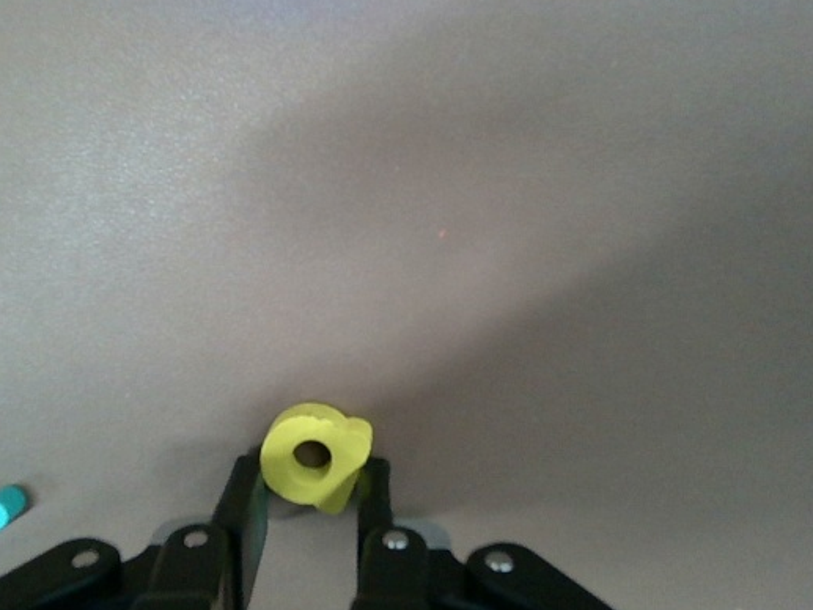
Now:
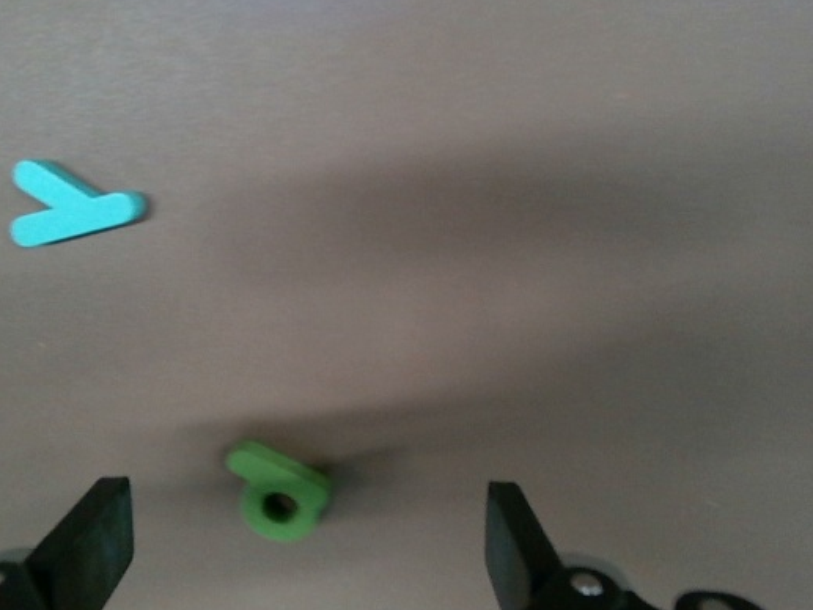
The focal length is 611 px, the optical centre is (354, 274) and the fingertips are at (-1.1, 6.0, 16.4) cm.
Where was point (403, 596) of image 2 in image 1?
out of view
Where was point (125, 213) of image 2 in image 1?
[1, 517]
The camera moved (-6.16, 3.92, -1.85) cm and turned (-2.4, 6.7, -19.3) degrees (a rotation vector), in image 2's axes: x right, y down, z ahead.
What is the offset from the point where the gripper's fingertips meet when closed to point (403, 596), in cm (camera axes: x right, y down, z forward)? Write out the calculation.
Same point in image 1: out of view, so can't triangulate
Depth by eye ~ 20.0 cm
Right of the camera ~ 1.6 cm
Down from the camera ~ 10.7 cm
Offset = (right, down, depth) - fingertips = (1.6, 10.7, 20.0) - (-1.1, 6.0, 16.4) = (2.7, 4.7, 3.6) cm
Between the fingers? no
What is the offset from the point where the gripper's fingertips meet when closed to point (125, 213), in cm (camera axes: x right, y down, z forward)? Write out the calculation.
Same point in image 1: (1, 517)
Lens distortion: small
Corrected for the turn = (1, 517) rotated by (2.4, -6.7, 19.3) degrees = (-159, 356)
Parallax in x = -159 - 125 = -284 px
Pixels from centre = -159 - 354 = -513 px
Depth = (focal length * move right - pixels from centre * move ahead) / parallax = (611 * (-6.16) - (-513) * (-1.85)) / (-284) = (-3763.76 - 949.05) / (-284) = -4712.81 / (-284) = 16.6 cm
Right of the camera = (x - centre x) * depth / focal length = (125 - 354) * 16.6 / 611 = -6.2 cm
Down from the camera = (y - centre y) * depth / focal length = (213 - 274) * 16.6 / 611 = -1.7 cm
Offset = (right, down, depth) - fingertips = (-6.2, -1.7, 16.6) - (-1.1, 6.0, 16.4) = (-5.1, -7.7, 0.2) cm
Between the fingers? no
